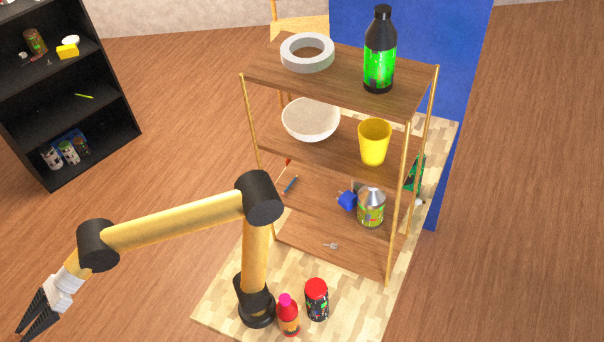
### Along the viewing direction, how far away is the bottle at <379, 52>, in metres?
0.85

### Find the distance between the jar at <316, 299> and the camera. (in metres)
1.19

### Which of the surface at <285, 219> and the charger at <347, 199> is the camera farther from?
surface at <285, 219>

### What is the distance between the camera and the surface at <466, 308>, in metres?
2.04

